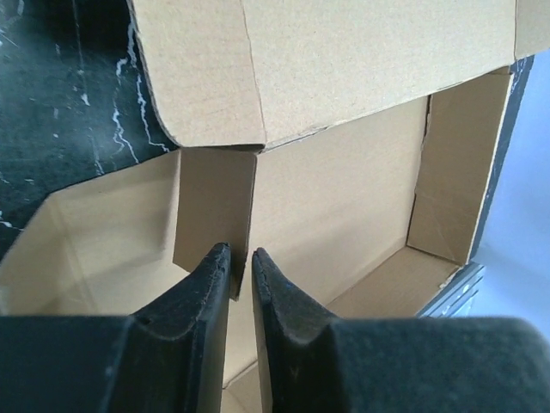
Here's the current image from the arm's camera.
Does the spot at pixel (7, 22) lie beyond 0.17 metres of the camera?
(1) No
(2) Yes
(1)
Give me the range from the camera to the spot at pixel (278, 305).
(1) 0.086 metres
(2) 0.047 metres
(1)
Could you figure out which of the spot at pixel (136, 80) and the spot at pixel (43, 66) is farther away?
(1) the spot at pixel (43, 66)
(2) the spot at pixel (136, 80)
(2)
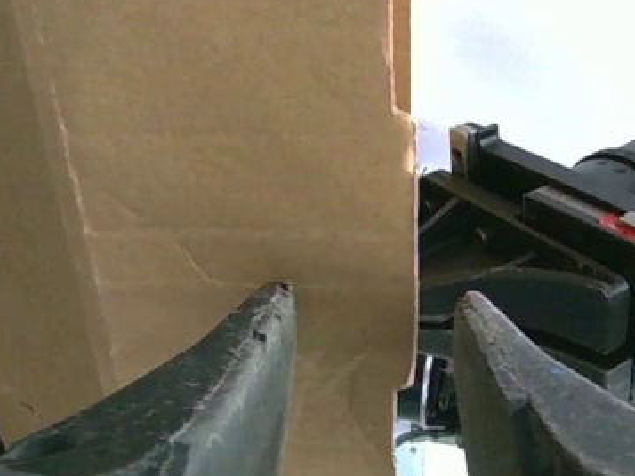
Does the spot at pixel (185, 261) lie beyond 0.08 metres of the camera?
(1) No
(2) Yes
(2)
Give me the range from the camera to the spot at pixel (276, 125).
(1) 0.132 metres
(2) 0.214 metres
(1)
Could you figure out which of the spot at pixel (301, 437) and the spot at pixel (344, 66) is farther away?
(1) the spot at pixel (301, 437)
(2) the spot at pixel (344, 66)
(1)
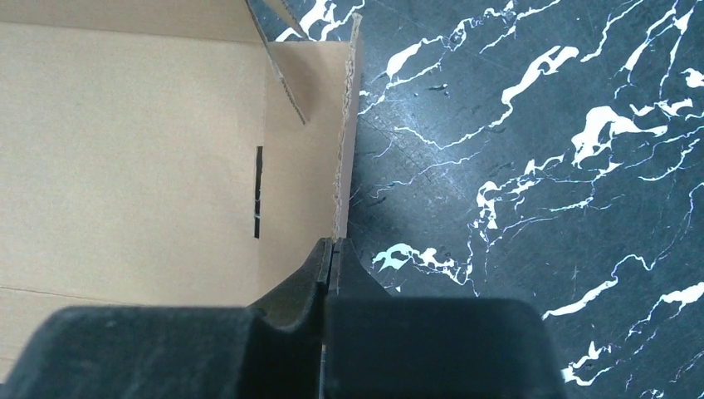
Does the spot at pixel (516, 178) lie beyond 0.11 metres of the camera?
(1) No
(2) Yes
(2)
Give me the range from the camera to the spot at pixel (71, 237).
(1) 0.144 metres
(2) 0.235 metres
(3) 0.384 metres
(2)
Could you figure out which of the spot at pixel (122, 189) and the spot at pixel (90, 348) is farther away?
(1) the spot at pixel (90, 348)
(2) the spot at pixel (122, 189)
(2)
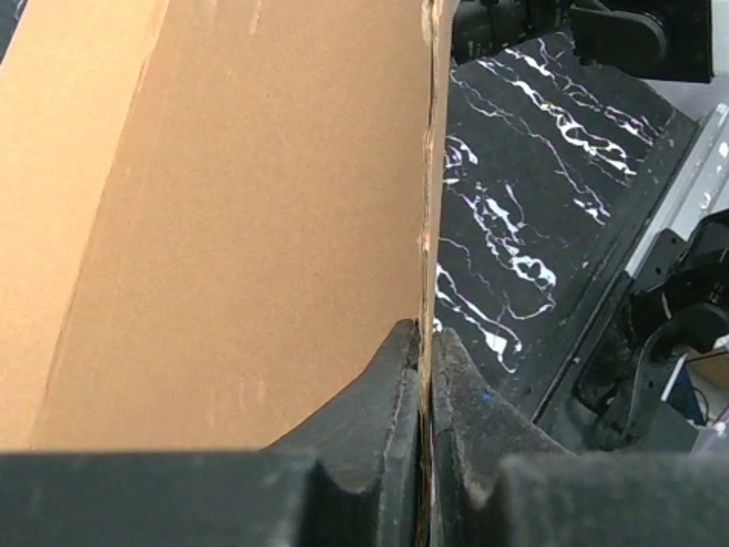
Does the spot at pixel (409, 423) lie beyond 0.19 metres of the camera?
(1) No
(2) Yes
(1)
Give me the range from the camera to the spot at pixel (659, 255).
(1) 0.313 metres
(2) 0.087 metres
(3) 0.165 metres
(4) 0.593 metres
(4)
Could you figure out which of the spot at pixel (565, 51) and the spot at pixel (682, 543) is farther away?
(1) the spot at pixel (565, 51)
(2) the spot at pixel (682, 543)
(1)
